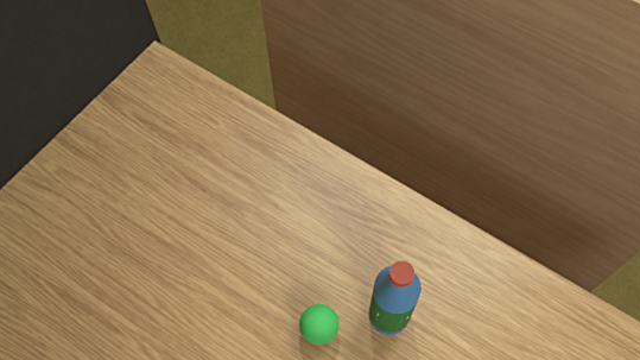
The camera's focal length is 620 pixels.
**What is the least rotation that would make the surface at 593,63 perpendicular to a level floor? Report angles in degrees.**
0

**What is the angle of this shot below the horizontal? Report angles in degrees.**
62

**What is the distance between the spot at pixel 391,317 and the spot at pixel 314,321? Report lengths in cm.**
11

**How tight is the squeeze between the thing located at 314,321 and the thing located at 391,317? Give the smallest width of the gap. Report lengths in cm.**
5

